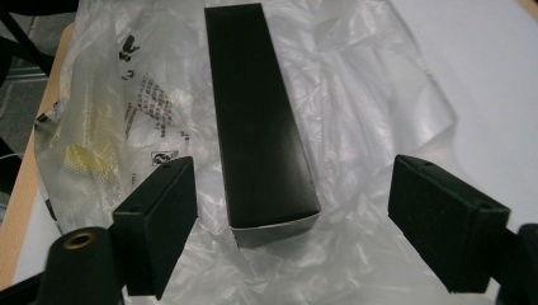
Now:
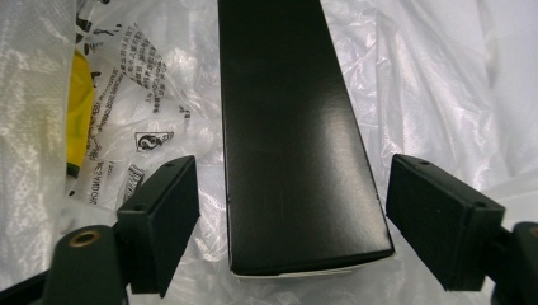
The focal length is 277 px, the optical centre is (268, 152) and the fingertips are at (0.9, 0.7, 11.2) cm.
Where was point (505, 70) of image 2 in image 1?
[399, 102]
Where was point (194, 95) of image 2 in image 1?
[192, 123]
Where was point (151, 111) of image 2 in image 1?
[159, 135]
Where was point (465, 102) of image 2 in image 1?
[380, 122]
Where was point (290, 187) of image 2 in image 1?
[262, 179]
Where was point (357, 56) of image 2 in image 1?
[309, 91]
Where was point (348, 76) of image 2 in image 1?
[303, 106]
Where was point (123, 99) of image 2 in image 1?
[137, 128]
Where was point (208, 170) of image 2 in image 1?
[205, 177]
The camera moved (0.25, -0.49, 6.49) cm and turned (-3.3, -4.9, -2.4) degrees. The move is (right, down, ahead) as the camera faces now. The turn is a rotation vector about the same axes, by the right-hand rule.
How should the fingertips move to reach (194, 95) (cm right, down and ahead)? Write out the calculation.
Match in image 1: (192, 123)
Lens distortion: small
With the camera's turn undone = (192, 123) rotated by (3.3, 4.9, 2.4) degrees = (218, 105)
Shift in x = 218 - 194 = 24 px
Pixels from centre = 218 - 268 = -50 px
Depth = (focal length · move right - pixels from centre · move ahead) / shift = (277 · 0.25 - (-50) · 6.49) / 24 = (69.25 - (-324.5)) / 24 = 393.75 / 24 = 16.4 cm
Right of the camera = (x - centre x) · depth / focal length = (194 - 268) · 16.4 / 277 = -4.4 cm
Down from the camera = (y - centre y) · depth / focal length = (95 - 152) · 16.4 / 277 = -3.4 cm
From the fingertips = (right, down, depth) - fingertips = (-4.4, -3.4, 16.4) - (0.9, 0.7, 11.2) = (-5.3, -4.1, 5.2) cm
Is that point where the fingertips would close? no
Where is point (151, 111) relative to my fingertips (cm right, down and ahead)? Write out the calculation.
Match in image 1: (159, 135)
Lens distortion: small
With the camera's turn undone = (159, 135) rotated by (3.3, 4.9, 2.4) degrees = (186, 116)
Shift in x = 186 - 151 = 35 px
Pixels from centre = 186 - 268 = -82 px
Depth = (focal length · move right - pixels from centre · move ahead) / shift = (277 · 0.25 - (-82) · 6.49) / 35 = (69.25 - (-532.18)) / 35 = 601.43 / 35 = 17.2 cm
Right of the camera = (x - centre x) · depth / focal length = (151 - 268) · 17.2 / 277 = -7.3 cm
Down from the camera = (y - centre y) · depth / focal length = (111 - 152) · 17.2 / 277 = -2.5 cm
From the fingertips = (right, down, depth) - fingertips = (-7.3, -2.5, 17.2) - (0.9, 0.7, 11.2) = (-8.2, -3.2, 6.0) cm
Is that point where the fingertips would close? no
